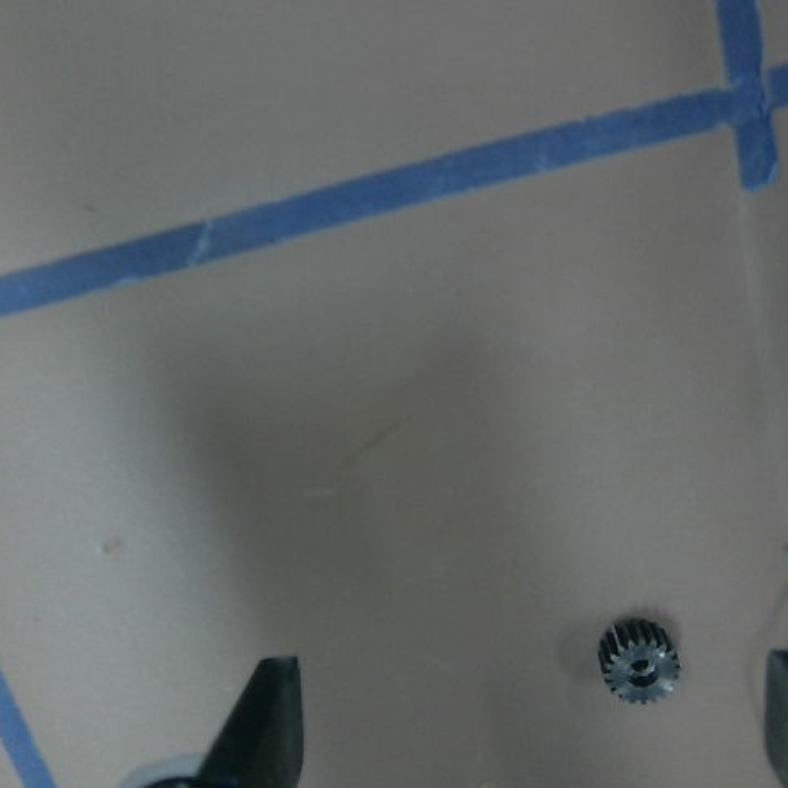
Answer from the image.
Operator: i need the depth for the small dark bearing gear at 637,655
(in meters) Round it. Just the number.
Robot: 0.22
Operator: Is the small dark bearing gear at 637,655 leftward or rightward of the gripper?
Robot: right
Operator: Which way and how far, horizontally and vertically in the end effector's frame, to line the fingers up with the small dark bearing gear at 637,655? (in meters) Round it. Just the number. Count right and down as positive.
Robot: (0.03, 0.02)
